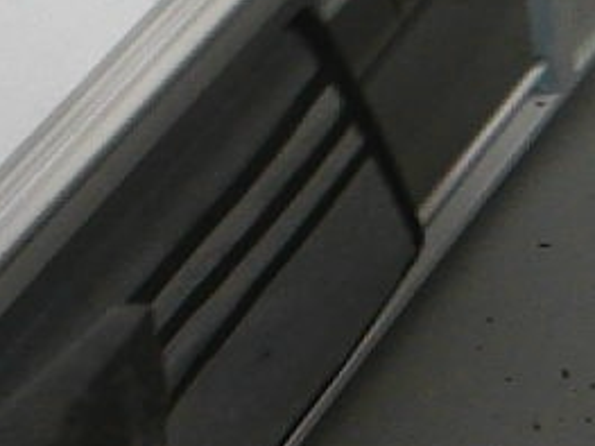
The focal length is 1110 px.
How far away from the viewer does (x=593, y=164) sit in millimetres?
1132

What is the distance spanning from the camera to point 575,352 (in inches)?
42.22

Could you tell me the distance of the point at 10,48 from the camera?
0.304m

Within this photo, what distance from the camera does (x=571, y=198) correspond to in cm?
112.5

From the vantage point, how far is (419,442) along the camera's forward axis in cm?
108.2

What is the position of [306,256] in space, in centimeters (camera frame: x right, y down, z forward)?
(0.5, 1.6, 54.4)

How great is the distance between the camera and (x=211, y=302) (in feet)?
1.625

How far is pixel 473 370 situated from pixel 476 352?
17 mm

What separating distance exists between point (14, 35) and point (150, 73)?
3.8cm

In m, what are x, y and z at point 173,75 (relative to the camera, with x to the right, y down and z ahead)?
(-0.036, -0.042, 0.323)

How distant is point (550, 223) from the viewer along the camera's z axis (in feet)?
3.684

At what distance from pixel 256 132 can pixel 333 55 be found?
0.047 m

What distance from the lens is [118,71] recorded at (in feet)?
1.042

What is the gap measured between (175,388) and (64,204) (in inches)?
8.22

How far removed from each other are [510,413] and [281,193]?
64.7 cm

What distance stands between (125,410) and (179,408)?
435 mm

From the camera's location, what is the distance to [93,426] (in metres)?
0.096

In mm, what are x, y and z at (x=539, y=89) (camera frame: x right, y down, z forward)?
(158, -86, 717)
